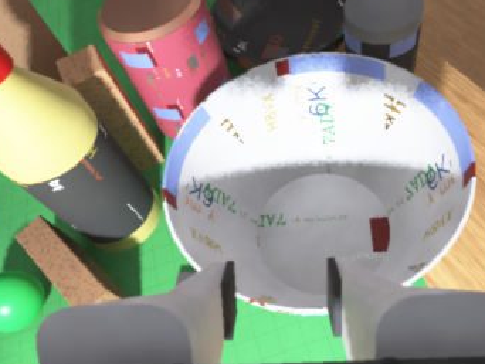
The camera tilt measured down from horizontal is 55 deg.
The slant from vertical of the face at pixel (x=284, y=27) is 90 deg.
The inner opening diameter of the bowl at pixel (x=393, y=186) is 158 millimetres.
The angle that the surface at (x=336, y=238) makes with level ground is 0 deg.
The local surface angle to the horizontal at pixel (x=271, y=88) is 74 deg.
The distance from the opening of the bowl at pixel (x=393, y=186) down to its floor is 84 millimetres.
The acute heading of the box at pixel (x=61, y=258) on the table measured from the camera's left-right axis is 45 deg.
